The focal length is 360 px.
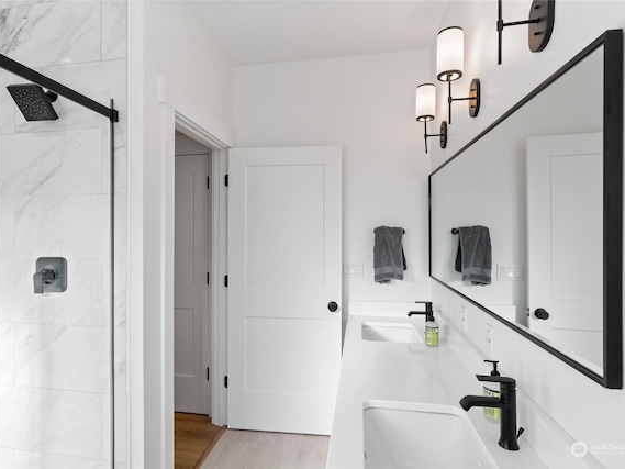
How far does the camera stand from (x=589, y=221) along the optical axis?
752 millimetres

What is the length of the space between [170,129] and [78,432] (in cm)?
140

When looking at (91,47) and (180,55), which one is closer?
(91,47)

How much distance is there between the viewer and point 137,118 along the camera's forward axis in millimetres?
1497

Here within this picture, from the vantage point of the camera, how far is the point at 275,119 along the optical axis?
8.74ft

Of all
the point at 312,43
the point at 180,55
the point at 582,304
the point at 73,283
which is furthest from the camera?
the point at 312,43

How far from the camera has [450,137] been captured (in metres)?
1.94

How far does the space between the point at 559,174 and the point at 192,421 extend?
9.19 ft

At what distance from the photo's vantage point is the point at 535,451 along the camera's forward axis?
95 centimetres

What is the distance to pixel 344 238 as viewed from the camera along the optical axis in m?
2.59

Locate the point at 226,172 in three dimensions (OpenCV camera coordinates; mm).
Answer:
(-624, -447, 2590)

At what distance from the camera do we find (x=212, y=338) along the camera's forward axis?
8.60 feet

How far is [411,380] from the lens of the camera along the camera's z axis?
137 centimetres

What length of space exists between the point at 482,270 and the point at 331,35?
69.1 inches

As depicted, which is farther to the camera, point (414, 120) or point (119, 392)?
point (414, 120)

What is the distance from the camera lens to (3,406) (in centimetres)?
141

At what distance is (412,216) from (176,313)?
196 cm

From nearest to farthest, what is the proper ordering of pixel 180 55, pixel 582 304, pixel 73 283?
1. pixel 582 304
2. pixel 73 283
3. pixel 180 55

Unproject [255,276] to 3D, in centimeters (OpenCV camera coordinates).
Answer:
(-41, 29, 253)

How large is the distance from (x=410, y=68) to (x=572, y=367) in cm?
226

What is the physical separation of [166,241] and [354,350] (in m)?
1.02

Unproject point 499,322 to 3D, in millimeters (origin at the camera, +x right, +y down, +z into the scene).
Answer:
(652, 307, 1279)

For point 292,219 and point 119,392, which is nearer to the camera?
point 119,392
